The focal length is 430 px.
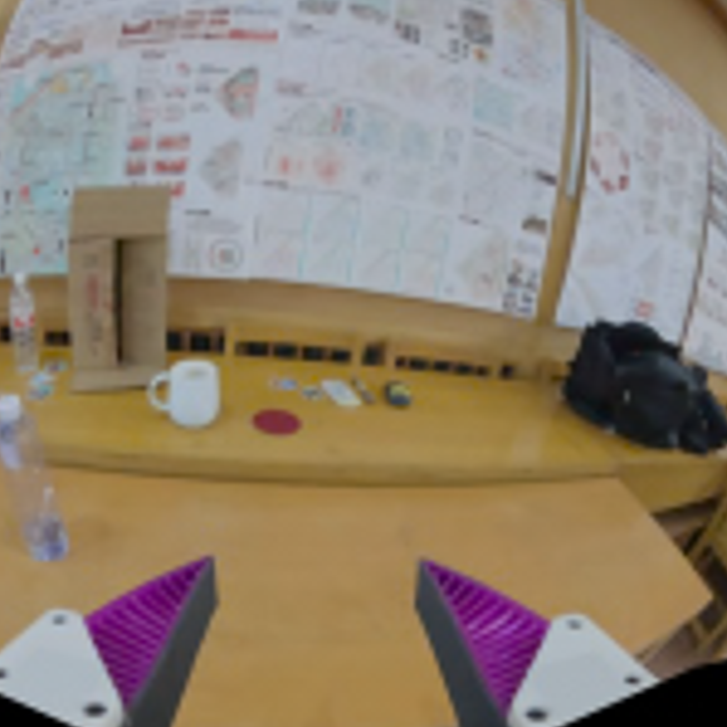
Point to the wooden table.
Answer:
[309,544]

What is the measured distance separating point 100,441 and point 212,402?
207 millimetres

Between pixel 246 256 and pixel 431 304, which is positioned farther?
pixel 431 304

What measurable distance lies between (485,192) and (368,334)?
506 millimetres

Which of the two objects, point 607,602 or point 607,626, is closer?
point 607,626

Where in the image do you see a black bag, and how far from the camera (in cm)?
[651, 383], 94.1 cm

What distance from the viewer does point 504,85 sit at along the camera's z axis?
0.94 metres

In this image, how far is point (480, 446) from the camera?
839 mm

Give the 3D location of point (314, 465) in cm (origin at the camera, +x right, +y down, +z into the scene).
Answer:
(-7.9, 16.7, 68.4)

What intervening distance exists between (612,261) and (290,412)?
115.5 centimetres

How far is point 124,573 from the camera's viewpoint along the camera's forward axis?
43.3 cm

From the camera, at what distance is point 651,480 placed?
980 millimetres

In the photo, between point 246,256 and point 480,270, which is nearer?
point 246,256

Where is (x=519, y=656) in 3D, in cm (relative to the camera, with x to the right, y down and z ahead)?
(4.3, 7.3, 8.5)

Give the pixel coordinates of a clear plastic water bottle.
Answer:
(26, 470)

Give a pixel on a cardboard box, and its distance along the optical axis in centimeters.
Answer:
(119, 275), 79.2 centimeters

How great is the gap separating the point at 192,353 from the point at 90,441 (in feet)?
1.52

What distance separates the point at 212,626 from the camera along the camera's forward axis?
0.40 metres

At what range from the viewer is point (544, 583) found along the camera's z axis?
561mm

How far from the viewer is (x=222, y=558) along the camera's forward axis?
0.51m

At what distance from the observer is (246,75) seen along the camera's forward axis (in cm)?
81.8
